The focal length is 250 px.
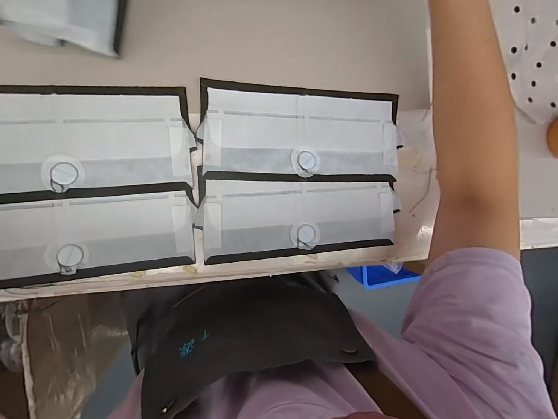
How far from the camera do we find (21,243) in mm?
231

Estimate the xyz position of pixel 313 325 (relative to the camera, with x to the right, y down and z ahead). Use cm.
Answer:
(3.9, 13.2, 28.0)

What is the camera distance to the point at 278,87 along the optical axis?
279 mm

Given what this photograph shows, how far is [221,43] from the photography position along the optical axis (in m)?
0.26

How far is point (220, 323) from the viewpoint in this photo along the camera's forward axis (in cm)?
29.5

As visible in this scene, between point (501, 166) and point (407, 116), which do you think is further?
point (407, 116)

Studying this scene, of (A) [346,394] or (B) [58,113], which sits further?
(B) [58,113]

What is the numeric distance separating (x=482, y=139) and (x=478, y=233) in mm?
95

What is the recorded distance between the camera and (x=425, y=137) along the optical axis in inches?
13.43

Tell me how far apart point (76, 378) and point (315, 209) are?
1.502 feet

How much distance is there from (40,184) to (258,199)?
20.7 cm

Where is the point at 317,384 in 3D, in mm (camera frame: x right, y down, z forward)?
(33, 151, 212)

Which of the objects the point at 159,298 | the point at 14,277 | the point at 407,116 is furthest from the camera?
the point at 159,298

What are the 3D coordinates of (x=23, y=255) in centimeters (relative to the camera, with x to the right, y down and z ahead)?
(-24.1, 4.3, 23.1)

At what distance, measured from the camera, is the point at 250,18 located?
10.46 inches

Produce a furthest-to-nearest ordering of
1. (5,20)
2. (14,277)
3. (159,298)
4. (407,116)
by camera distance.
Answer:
(159,298), (407,116), (14,277), (5,20)

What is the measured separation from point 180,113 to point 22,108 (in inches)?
5.53

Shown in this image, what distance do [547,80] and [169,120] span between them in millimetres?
536

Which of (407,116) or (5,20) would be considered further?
(407,116)

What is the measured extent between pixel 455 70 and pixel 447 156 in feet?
0.28

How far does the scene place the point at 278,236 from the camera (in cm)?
28.6

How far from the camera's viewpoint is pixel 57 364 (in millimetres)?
349

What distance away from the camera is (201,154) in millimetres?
268
